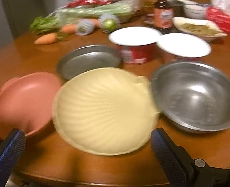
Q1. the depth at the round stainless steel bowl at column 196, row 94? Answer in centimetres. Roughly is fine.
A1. 25 centimetres

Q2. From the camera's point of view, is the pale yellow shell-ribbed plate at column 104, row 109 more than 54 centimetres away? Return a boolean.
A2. false

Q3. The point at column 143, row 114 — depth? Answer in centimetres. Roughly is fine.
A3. 22 centimetres

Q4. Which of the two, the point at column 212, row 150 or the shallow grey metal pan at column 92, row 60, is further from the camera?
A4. the shallow grey metal pan at column 92, row 60

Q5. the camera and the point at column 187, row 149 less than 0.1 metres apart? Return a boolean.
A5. false

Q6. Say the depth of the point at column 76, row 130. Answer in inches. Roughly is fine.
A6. 8 inches

